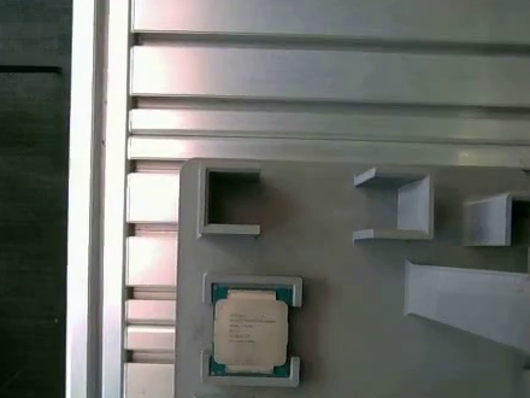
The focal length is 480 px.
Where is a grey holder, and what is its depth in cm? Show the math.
Location: (405, 188)
Opposite edges: (393, 168), (393, 239)
Apparent span = 239 - 168 = 71 px
Real span ≈ 3.8 cm
Distance from the camera = focal length * real span / apparent span = 480 * 3.8 / 71 = 25.7 cm
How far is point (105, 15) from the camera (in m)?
0.302
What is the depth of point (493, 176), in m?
0.295
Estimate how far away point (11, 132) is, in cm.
113.0
